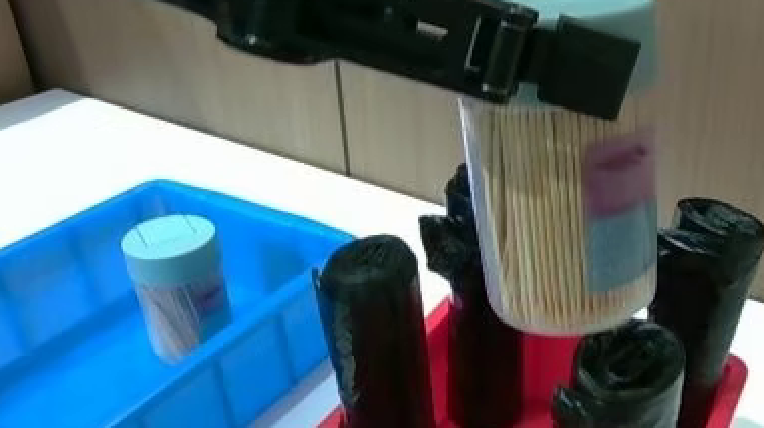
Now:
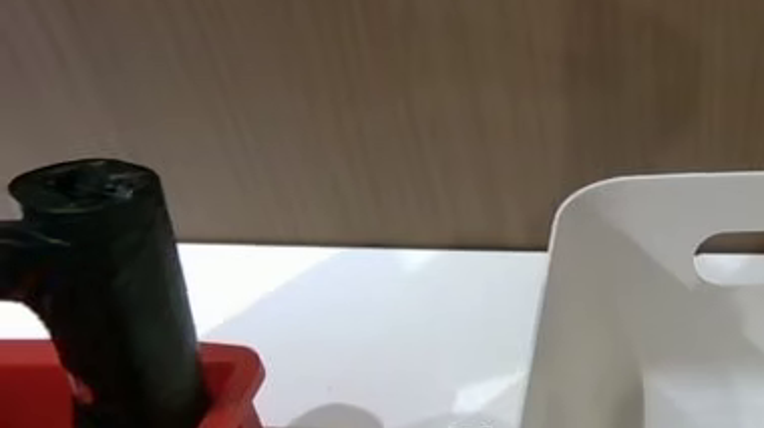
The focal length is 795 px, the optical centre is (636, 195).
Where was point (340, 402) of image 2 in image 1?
[747, 415]
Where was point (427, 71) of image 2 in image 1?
out of view
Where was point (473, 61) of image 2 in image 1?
out of view
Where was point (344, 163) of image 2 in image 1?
out of view
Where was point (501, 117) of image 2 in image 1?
out of view
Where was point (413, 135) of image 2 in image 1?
out of view
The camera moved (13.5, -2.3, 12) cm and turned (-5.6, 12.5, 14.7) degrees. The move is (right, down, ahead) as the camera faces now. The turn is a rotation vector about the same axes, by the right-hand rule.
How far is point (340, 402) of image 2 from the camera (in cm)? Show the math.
Same point in image 1: (747, 415)
Lens distortion: small
Without the rotation = (747, 415) rotated by (5.6, -12.5, -14.7) degrees = (615, 319)
Disparity in x = 615 - 340 = 275 px
Pixels from centre = 615 - 636 = -21 px
Depth = (focal length * move right - pixels from centre * move ahead) / disparity = (795 * 13.5 - (-21) * 12) / 275 = (10732.5 - (-252)) / 275 = 10984.5 / 275 = 39.9 cm
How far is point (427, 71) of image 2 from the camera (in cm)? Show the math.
Same point in image 1: out of view, so can't triangulate
Depth ≈ 42.4 cm
